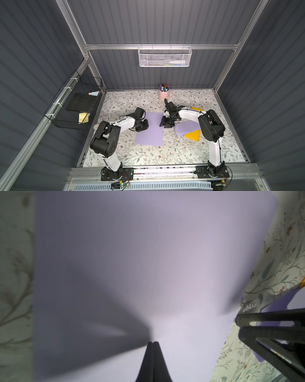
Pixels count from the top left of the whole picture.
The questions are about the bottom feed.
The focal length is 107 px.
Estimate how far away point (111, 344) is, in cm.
8.7
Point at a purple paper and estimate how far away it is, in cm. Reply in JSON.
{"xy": [148, 257], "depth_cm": 7.6}
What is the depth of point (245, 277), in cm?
13.6
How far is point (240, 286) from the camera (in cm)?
13.7
